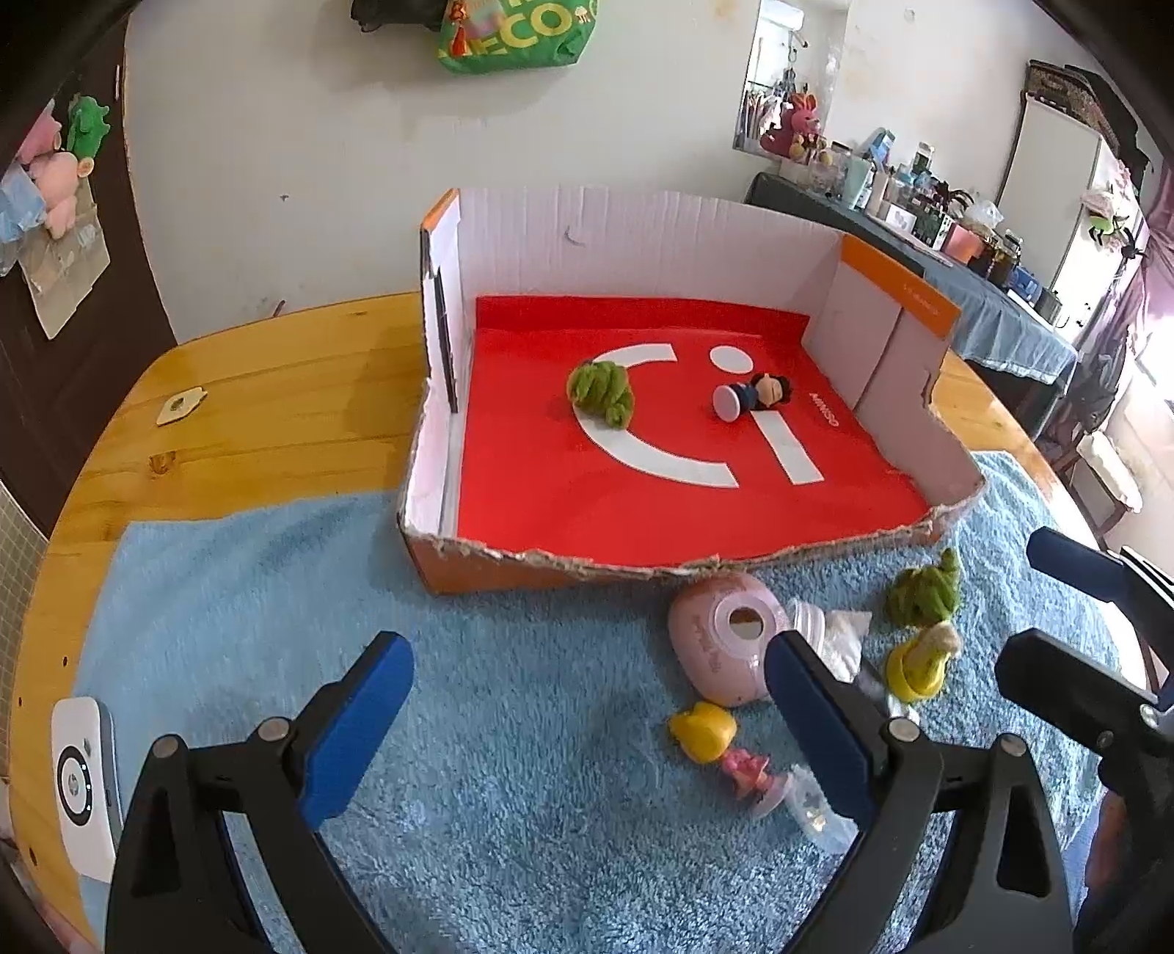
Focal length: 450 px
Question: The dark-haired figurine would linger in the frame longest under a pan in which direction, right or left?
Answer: right

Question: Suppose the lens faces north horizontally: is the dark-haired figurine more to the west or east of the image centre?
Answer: east

